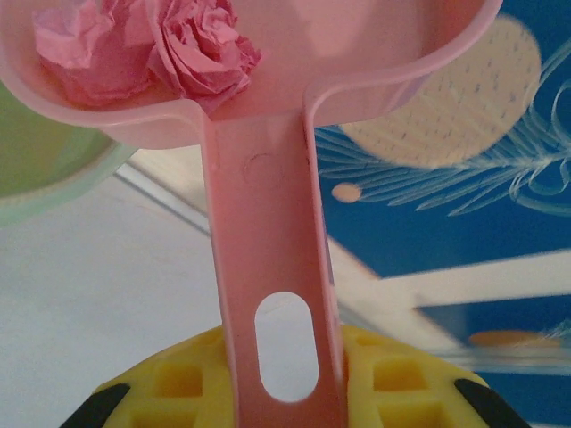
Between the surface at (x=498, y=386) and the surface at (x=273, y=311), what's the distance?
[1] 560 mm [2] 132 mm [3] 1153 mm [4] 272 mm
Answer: [1]
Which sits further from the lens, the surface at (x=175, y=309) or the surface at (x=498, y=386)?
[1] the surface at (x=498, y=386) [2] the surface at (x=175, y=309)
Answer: [1]
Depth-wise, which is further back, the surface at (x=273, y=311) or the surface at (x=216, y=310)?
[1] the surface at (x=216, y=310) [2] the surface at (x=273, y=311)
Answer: [2]
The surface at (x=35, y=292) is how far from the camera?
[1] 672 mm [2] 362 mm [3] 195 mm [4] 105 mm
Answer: [2]
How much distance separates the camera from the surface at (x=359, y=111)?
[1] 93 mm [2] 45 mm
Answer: [1]
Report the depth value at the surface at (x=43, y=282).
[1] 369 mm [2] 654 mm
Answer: [1]
